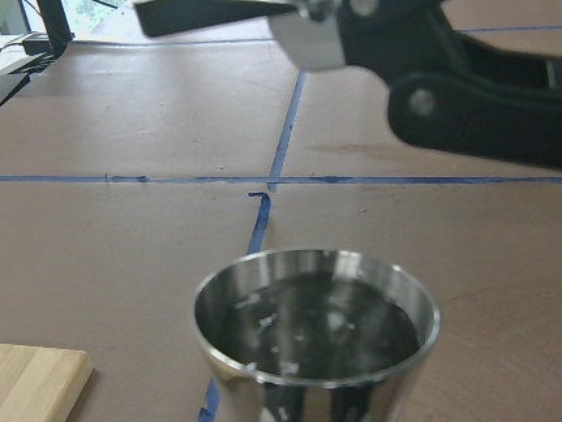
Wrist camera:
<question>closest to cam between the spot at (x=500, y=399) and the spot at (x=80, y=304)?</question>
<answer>spot at (x=500, y=399)</answer>
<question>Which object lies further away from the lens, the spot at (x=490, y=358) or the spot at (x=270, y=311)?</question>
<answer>spot at (x=490, y=358)</answer>
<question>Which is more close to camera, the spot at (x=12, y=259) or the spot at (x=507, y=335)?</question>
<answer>spot at (x=507, y=335)</answer>
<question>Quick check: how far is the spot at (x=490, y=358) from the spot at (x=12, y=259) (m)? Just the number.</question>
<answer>0.388</answer>
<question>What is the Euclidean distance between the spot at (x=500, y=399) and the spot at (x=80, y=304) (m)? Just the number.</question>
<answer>0.302</answer>
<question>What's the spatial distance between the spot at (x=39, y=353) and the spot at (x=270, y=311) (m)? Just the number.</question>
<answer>0.309</answer>
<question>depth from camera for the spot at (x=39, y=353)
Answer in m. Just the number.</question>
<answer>0.400</answer>
